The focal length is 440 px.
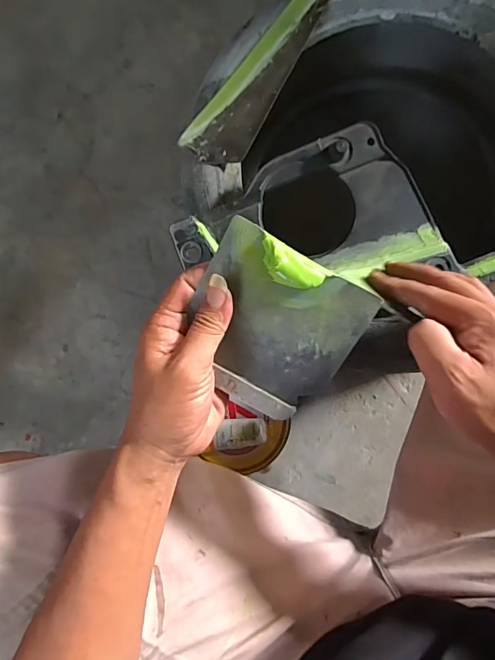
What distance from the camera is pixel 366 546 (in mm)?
463

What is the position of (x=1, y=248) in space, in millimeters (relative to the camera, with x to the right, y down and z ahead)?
(-467, -157, 853)

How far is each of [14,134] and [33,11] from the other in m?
0.252

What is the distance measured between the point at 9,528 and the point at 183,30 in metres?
0.860

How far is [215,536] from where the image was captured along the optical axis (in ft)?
1.379

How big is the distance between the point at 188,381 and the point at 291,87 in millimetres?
652

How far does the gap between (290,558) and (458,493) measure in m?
0.176

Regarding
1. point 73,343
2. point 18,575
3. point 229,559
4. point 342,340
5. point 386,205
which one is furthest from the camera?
point 73,343

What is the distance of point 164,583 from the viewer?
1.253ft

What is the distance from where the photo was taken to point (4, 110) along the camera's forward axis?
869 millimetres

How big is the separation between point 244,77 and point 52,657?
64.0cm

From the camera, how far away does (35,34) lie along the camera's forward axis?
86.9cm

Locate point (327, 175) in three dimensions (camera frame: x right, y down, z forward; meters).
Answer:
(0.103, -0.198, 0.551)

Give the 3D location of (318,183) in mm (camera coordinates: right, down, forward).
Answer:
(91, -188, 552)

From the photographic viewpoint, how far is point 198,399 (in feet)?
0.977

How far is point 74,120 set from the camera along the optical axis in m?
0.857

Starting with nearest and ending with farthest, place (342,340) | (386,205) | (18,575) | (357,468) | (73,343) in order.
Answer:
(342,340) < (18,575) < (386,205) < (357,468) < (73,343)

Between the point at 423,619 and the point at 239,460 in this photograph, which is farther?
the point at 239,460

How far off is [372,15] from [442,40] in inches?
6.93

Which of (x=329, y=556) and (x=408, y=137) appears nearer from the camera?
(x=329, y=556)

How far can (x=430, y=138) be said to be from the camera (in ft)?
2.457

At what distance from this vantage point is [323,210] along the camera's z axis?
0.552 m

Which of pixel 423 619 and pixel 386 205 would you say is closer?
pixel 423 619
